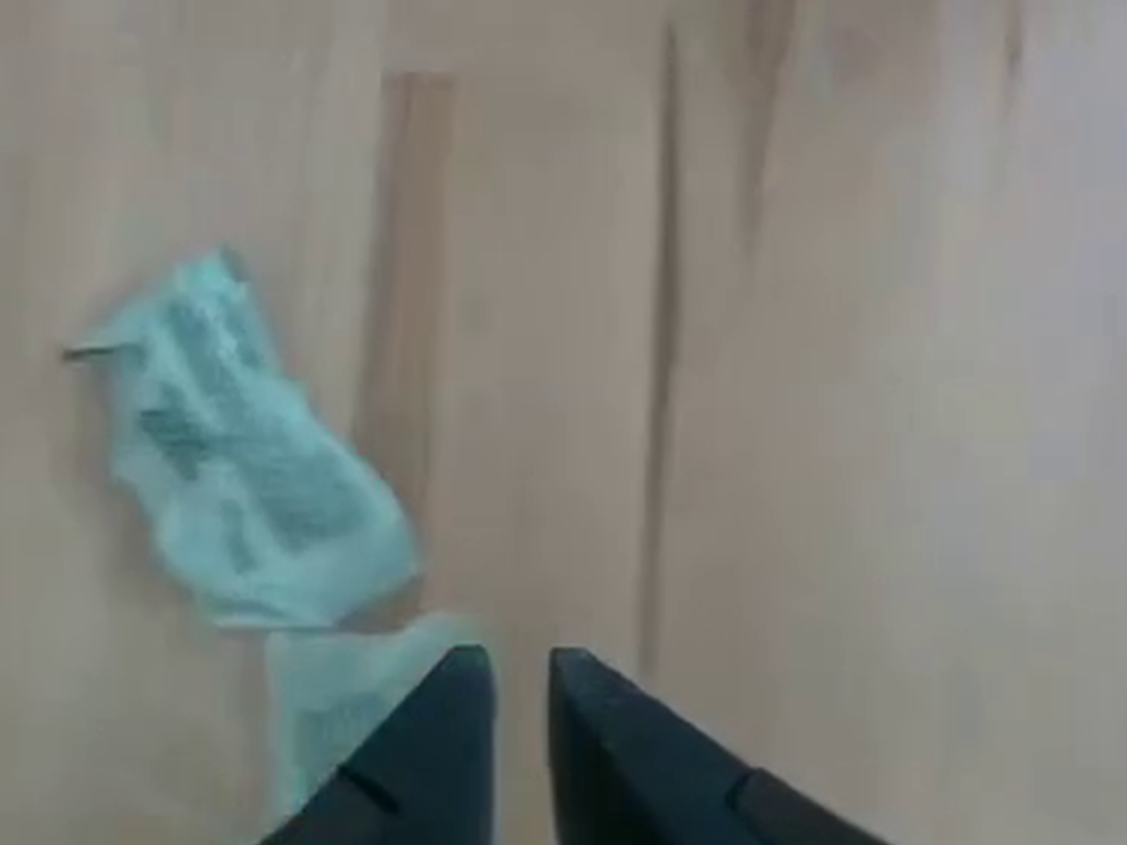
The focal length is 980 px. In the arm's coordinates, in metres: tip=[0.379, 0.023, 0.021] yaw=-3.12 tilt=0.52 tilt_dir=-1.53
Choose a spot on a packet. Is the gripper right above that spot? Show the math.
Packet: at (343, 687)
Going straight down, the gripper lands at: (522, 701)
Gap right in the picture ≈ -0.025 m
Gap up in the picture ≈ 0.002 m
Picture right, in the arm's axes = (cos(yaw), sin(yaw)) = (cos(-3.12), sin(-3.12)) = (-1.000, -0.022)
Picture up, in the arm's axes = (-sin(yaw), cos(yaw)) = (0.022, -1.000)
Move = gap right · picture right + gap up · picture up = -0.025 · (-1.000, -0.022) + 0.002 · (0.022, -1.000) = (0.025, -0.001) m
New position = tip + move = (0.379, 0.023) + (0.025, -0.001) = (0.404, 0.022) m
Distance to move = √(0.025² + (-0.001)²) = 0.025 m
Lined up (within 0.02 m)? 0.025 ≥ 0.02, so no
